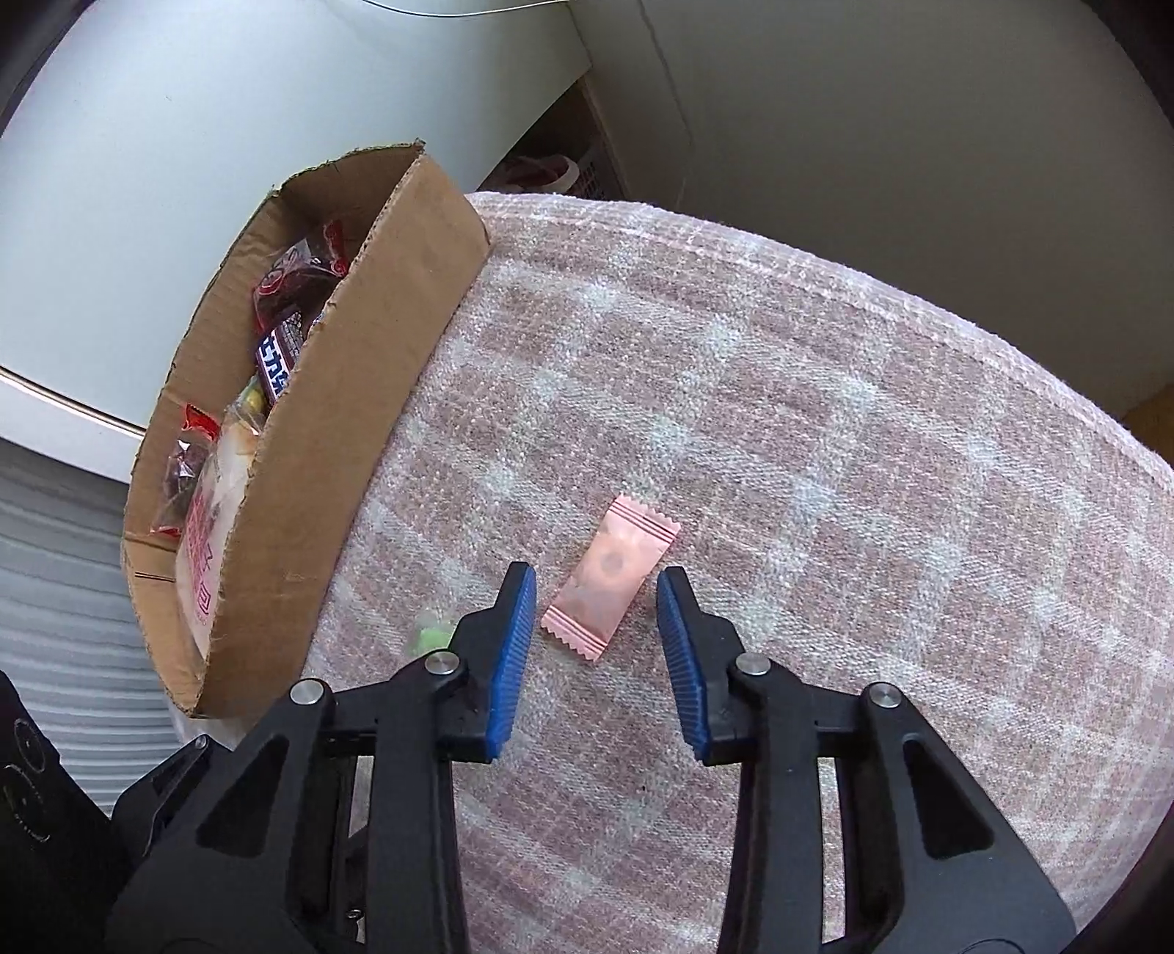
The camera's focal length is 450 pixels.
> Guess the length of the pink candy sachet at pixel (633, 534).
A) 3.5 cm B) 1.7 cm C) 5.0 cm D) 2.4 cm
C
> Ignore everything else; how wide is the pink candy sachet at pixel (633, 534)?
2.0 cm
> How far is the pink candy sachet at pixel (633, 534) from the pink-and-white checked woven cloth at pixel (890, 494)?
A) 8.1 cm B) 3.9 cm
A
